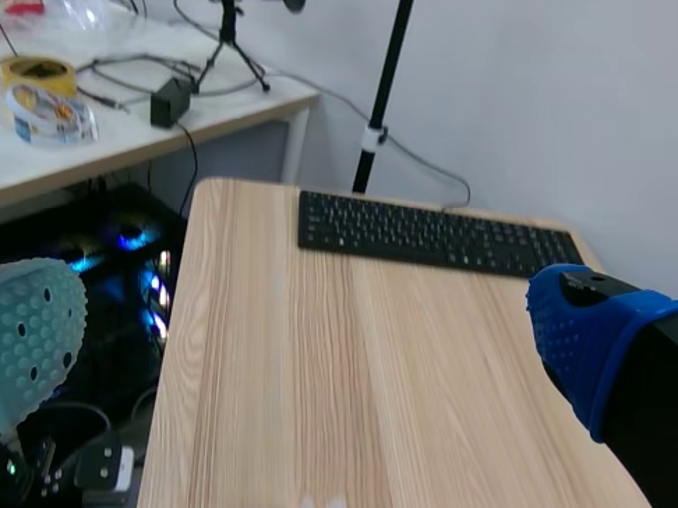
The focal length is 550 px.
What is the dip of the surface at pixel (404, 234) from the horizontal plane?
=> 4°
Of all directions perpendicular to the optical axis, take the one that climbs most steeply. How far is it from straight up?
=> 38°
